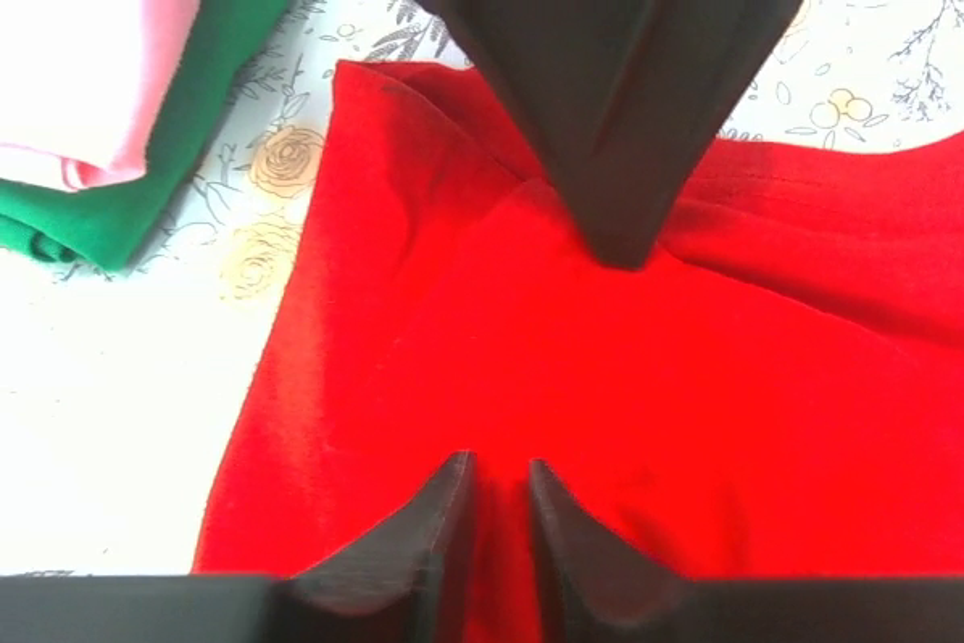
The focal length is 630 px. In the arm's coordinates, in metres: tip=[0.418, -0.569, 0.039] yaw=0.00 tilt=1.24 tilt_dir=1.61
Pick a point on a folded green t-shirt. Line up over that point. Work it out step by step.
Folded green t-shirt: pixel (97, 226)
Going straight down, the gripper lands at: (497, 469)
Error right in the picture ≈ -0.117 m
Error up in the picture ≈ 0.073 m
Picture right, in the arm's axes = (cos(yaw), sin(yaw)) = (cos(0.00), sin(0.00)) = (1.000, 0.000)
Picture up, in the arm's axes = (-sin(yaw), cos(yaw)) = (0.000, 1.000)
Move = error right × picture right + error up × picture up = -0.117 × (1.000, 0.000) + 0.073 × (0.000, 1.000) = (-0.117, 0.073) m
New position = tip + move = (0.418, -0.569) + (-0.117, 0.073) = (0.301, -0.496) m
Length of the move = √((-0.117)² + 0.073²) = 0.138 m
Lined up before the move (within 0.02 m)? 0.138 ≥ 0.02, so no
